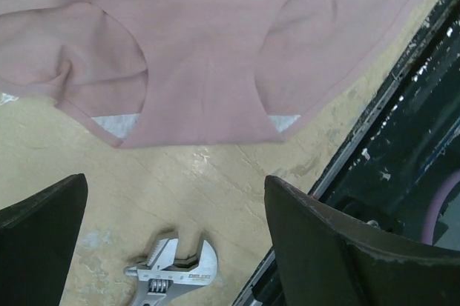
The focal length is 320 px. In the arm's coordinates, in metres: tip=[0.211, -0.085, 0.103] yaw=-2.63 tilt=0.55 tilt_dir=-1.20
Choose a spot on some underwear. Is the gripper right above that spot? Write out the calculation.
Underwear: pixel (191, 47)
Going straight down, the gripper lands at: (168, 125)
Offset right in the image ≈ 0.016 m
Offset up in the image ≈ 0.057 m
Image right, in the arm's axes = (cos(yaw), sin(yaw)) = (cos(-2.63), sin(-2.63)) = (-0.872, -0.490)
Image up, in the arm's axes = (-sin(yaw), cos(yaw)) = (0.490, -0.872)
Move = offset right × image right + offset up × image up = 0.016 × (-0.872, -0.490) + 0.057 × (0.490, -0.872) = (0.014, -0.058) m
New position = tip + move = (0.211, -0.085) + (0.014, -0.058) = (0.225, -0.143) m
Length of the move = √(0.014² + (-0.058)²) = 0.060 m
Lined up (within 0.02 m)? 0.060 ≥ 0.02, so no
